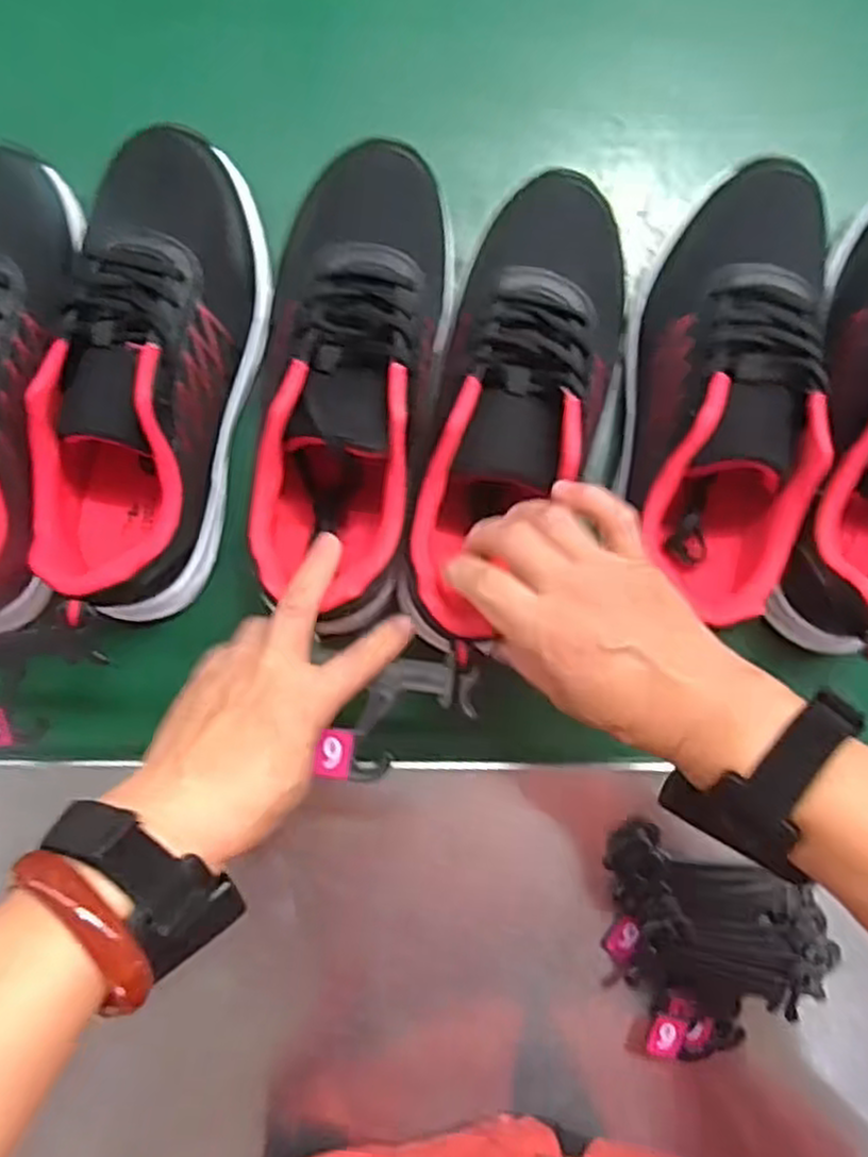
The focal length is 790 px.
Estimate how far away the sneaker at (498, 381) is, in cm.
43.1
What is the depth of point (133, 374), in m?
0.381
